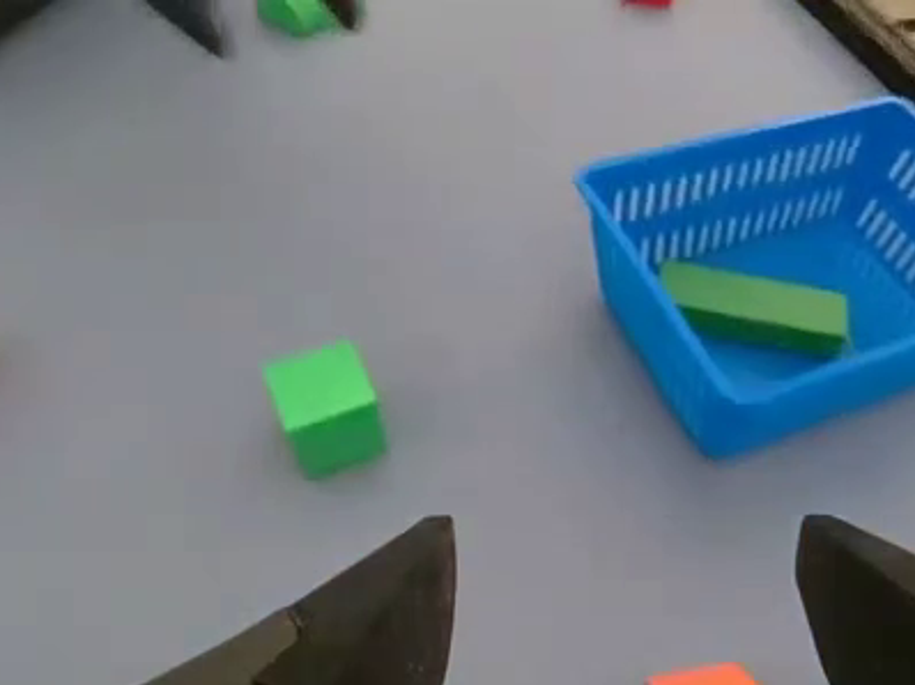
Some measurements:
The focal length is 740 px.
Operator: gripper pushed 20 cm where it points... still short of the green block at pixel (318, 382)? Answer yes or no.
Robot: no
Operator: Is the gripper lined up with the green block at pixel (318, 382) to within 5 cm? Answer yes or no.
Robot: no
